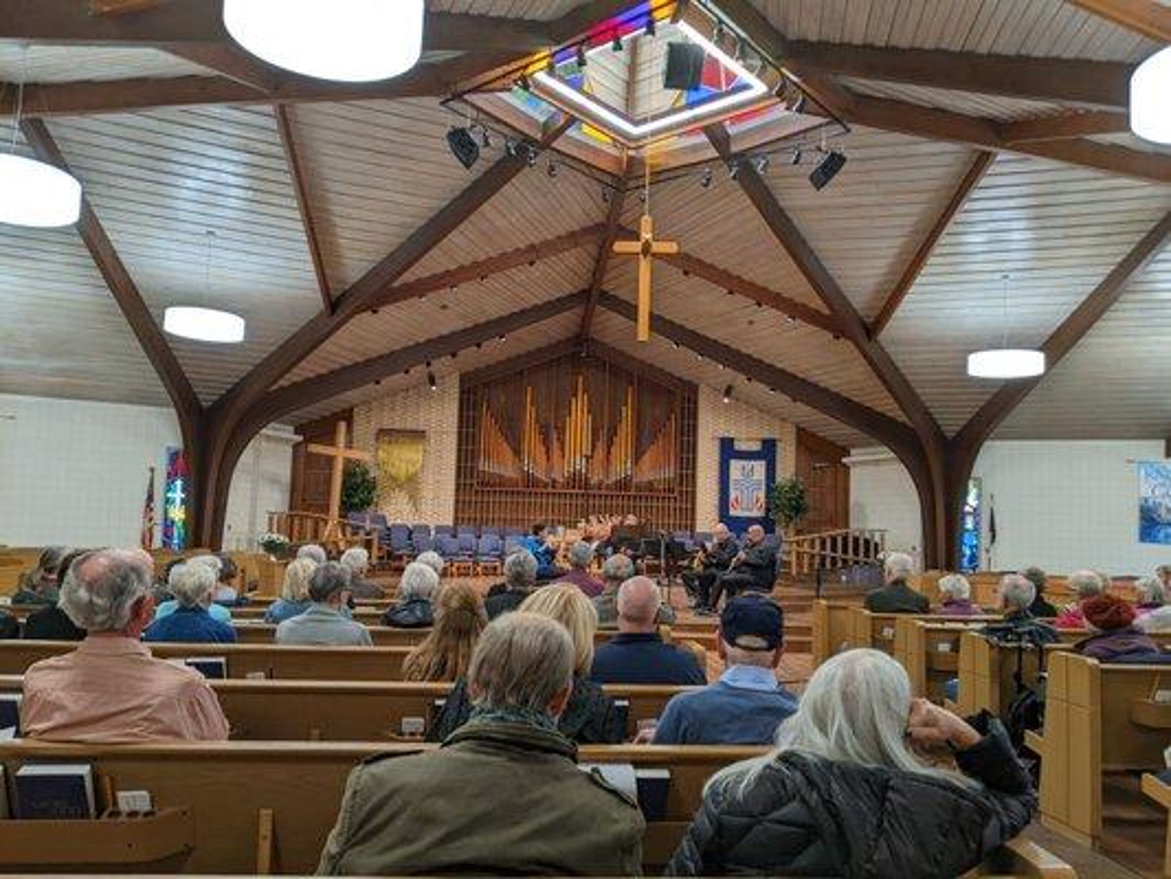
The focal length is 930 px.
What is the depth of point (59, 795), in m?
1.804
